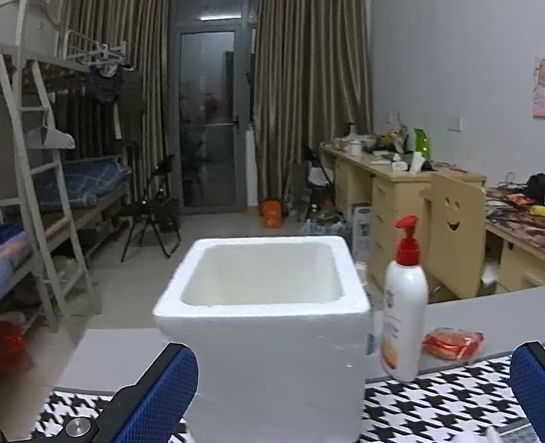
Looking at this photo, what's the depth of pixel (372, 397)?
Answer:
39cm
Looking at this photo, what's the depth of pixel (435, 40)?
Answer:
228cm
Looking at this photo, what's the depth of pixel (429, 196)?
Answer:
143cm
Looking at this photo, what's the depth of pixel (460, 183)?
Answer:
113cm
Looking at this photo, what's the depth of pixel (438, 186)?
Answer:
130cm
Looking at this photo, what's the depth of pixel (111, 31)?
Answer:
331cm
